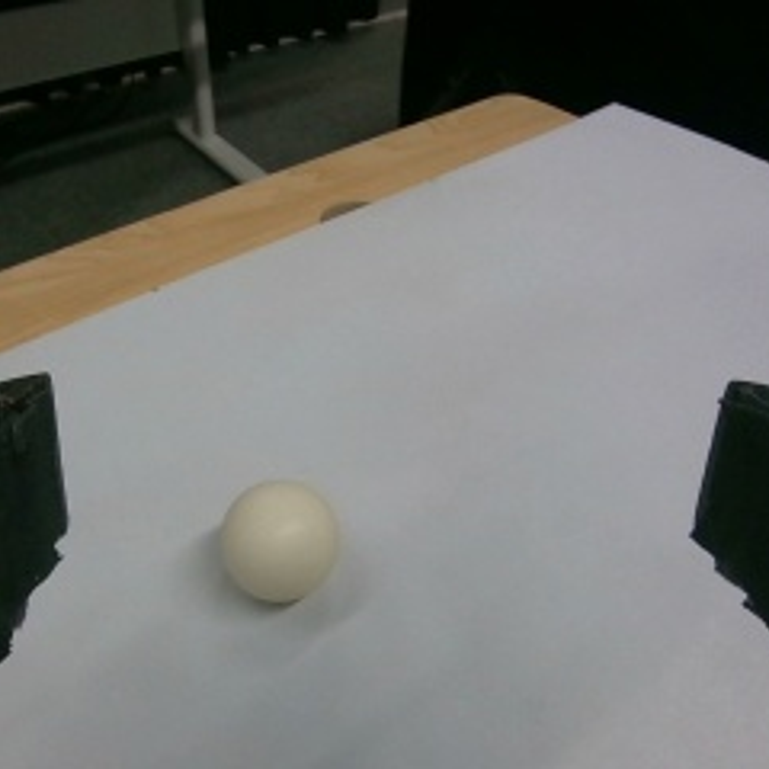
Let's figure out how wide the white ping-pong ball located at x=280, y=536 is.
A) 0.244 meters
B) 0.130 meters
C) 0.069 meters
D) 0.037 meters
D) 0.037 meters
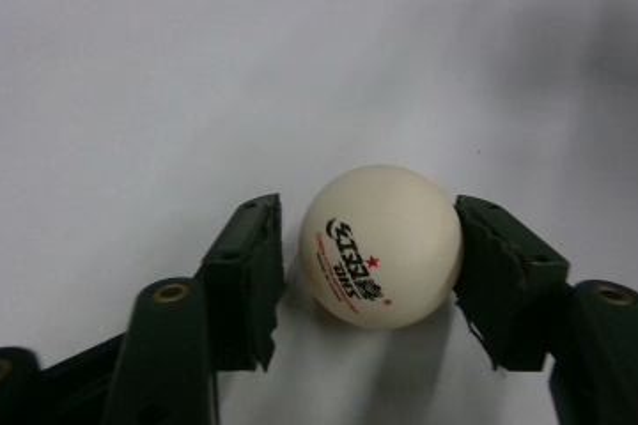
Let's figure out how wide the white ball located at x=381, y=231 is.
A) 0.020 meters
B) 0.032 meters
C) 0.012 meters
B) 0.032 meters
